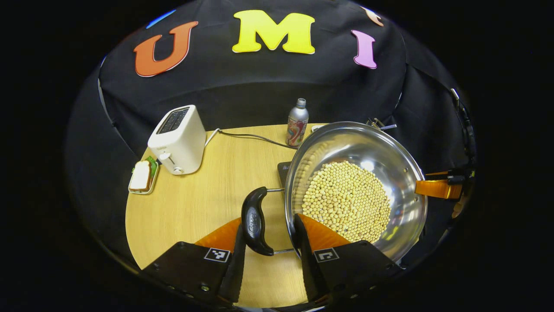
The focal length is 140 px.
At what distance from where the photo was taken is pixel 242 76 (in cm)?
43.4

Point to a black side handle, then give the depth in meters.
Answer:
(254,221), 0.114 meters

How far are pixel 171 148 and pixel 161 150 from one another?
30 millimetres

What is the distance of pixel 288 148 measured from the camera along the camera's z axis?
469 mm

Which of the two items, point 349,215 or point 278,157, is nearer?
point 349,215

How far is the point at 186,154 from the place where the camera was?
317 mm

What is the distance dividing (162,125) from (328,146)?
1.435 feet

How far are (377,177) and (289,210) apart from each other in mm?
214

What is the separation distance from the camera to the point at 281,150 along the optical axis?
0.46 metres

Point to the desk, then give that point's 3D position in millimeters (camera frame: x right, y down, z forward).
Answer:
(194, 203), at (-218, 138, 310)

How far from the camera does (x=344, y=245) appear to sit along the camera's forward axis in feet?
0.23

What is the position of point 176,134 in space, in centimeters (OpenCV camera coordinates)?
(-24.4, -6.6, 27.2)

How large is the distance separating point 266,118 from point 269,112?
38 mm

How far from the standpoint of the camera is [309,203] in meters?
0.19

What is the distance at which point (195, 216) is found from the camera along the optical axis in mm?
285

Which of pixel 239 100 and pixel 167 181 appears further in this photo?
pixel 239 100

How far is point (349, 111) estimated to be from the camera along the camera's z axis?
2.267 feet

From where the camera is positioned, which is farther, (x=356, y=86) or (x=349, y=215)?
(x=356, y=86)

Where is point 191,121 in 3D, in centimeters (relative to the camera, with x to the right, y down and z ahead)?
(-25.0, -12.6, 34.2)
